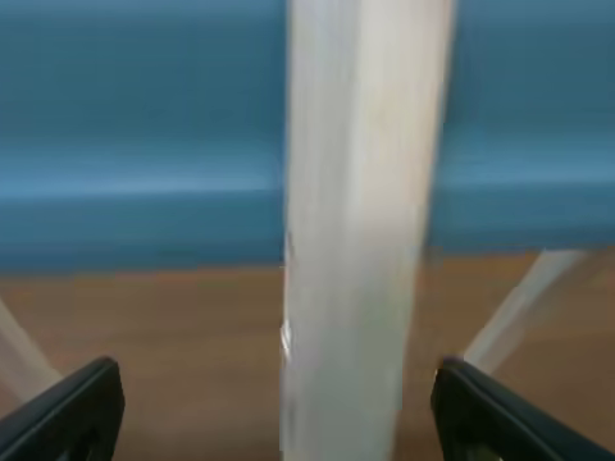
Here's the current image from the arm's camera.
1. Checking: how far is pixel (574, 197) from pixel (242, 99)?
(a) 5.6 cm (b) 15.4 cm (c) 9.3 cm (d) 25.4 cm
(c) 9.3 cm
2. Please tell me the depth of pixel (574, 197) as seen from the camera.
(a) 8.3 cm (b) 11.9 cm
(b) 11.9 cm
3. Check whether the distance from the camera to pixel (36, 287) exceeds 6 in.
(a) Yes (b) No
(a) Yes
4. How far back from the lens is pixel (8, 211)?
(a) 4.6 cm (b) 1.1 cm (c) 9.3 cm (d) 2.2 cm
(c) 9.3 cm
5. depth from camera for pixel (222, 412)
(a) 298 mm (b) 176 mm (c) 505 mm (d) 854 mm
(a) 298 mm
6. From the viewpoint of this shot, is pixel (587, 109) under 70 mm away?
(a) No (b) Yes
(a) No
